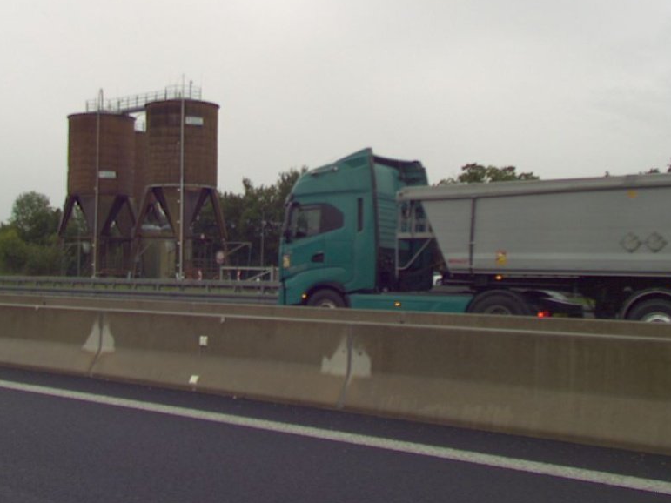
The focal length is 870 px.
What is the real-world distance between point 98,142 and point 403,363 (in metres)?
72.0

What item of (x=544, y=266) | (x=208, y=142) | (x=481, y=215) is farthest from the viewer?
(x=208, y=142)

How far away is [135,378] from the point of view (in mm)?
9569

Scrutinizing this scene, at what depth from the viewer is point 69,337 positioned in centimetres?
1049

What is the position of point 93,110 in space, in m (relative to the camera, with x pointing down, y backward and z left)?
(-12.66, -77.26, 22.12)

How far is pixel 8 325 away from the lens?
36.7ft

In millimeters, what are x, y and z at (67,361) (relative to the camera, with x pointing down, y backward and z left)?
(1318, -10307, 3279)

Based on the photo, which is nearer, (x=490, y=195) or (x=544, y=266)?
(x=544, y=266)

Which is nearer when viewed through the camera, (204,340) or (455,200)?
(204,340)

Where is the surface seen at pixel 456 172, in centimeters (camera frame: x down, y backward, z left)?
(-150, -1747, -228)

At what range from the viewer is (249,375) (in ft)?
28.9

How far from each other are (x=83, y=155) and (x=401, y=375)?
7233 cm

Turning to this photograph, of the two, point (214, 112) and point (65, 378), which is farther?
point (214, 112)

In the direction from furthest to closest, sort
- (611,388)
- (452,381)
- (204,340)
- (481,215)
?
1. (481,215)
2. (204,340)
3. (452,381)
4. (611,388)

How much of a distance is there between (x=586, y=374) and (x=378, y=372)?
183 centimetres

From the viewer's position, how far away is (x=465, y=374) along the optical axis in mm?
7741

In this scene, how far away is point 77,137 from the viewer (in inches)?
2996

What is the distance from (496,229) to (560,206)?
11.0 feet

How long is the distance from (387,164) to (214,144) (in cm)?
5547

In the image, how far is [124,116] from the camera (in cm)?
7737

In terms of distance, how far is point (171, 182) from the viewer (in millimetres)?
69857

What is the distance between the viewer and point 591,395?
23.5 feet

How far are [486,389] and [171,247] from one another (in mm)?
64288
